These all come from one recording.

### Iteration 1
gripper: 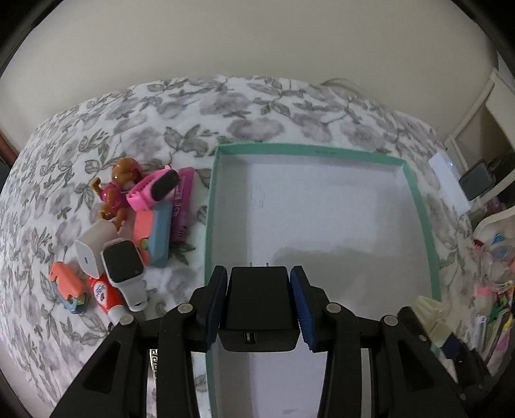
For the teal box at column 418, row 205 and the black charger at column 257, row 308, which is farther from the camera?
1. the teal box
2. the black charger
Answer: 1.
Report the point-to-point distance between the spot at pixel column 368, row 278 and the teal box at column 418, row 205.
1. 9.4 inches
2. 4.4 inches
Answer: 2.
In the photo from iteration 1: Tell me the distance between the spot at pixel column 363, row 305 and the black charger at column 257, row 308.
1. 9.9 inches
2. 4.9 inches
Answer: 2.

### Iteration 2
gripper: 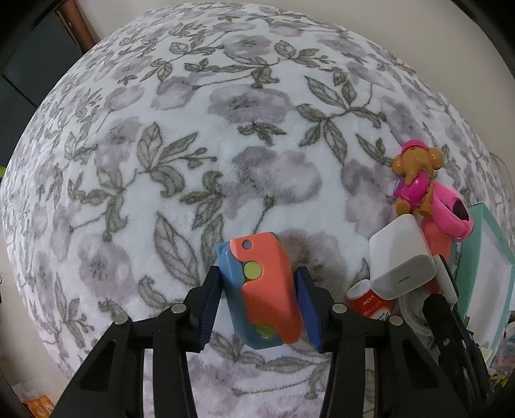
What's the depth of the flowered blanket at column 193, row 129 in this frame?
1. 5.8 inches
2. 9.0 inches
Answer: 1.
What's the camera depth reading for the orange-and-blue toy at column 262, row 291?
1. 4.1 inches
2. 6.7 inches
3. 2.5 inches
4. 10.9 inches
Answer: 1.
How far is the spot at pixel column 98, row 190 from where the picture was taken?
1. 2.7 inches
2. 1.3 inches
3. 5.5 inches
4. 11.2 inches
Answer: 3.

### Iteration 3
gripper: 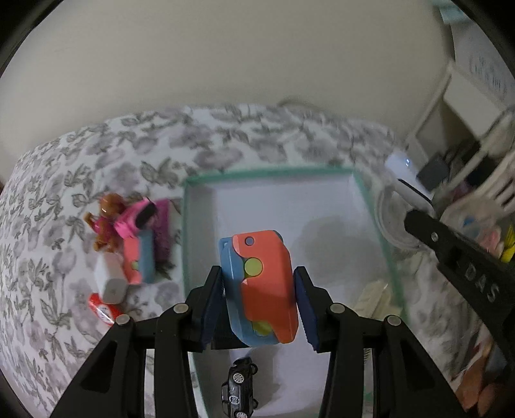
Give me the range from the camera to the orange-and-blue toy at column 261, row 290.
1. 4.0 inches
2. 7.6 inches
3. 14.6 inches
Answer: 1.
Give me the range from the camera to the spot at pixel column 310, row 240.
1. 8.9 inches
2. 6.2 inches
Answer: 1.
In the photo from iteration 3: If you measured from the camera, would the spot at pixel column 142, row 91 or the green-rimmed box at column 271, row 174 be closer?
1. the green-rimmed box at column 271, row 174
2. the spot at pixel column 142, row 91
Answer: 1.
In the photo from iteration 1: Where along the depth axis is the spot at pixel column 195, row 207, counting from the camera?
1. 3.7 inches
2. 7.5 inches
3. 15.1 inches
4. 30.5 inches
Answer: 2.
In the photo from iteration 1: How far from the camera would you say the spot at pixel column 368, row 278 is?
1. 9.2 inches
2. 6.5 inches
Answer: 2.
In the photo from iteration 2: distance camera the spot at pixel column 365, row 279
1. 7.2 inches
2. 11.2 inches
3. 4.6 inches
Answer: 3.
